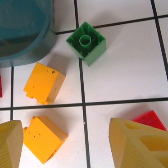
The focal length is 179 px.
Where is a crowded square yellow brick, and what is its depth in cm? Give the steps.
Location: (44, 132)
Opposite edges: (30, 150), (54, 123)
Span in the image = √((54 − 30)² + (150 − 123)²) = 36 px
Real span ≈ 4.0 cm
Distance = focal length × real span ÷ span in the image = 179 × 4.0 ÷ 36 = 19.9 cm
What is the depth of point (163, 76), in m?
0.203
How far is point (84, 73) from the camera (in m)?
0.229
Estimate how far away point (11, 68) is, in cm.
26.0
